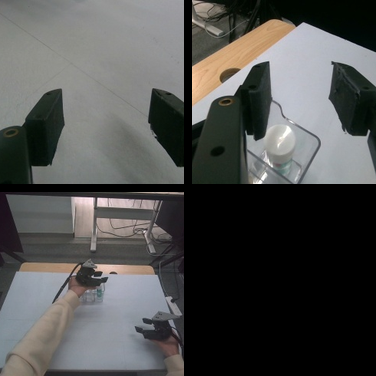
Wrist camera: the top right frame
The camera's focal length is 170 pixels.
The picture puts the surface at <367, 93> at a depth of 8 cm.
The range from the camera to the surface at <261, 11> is 136 cm.
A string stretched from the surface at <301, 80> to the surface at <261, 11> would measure 124 cm.
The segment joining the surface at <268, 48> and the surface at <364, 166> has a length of 31 cm.
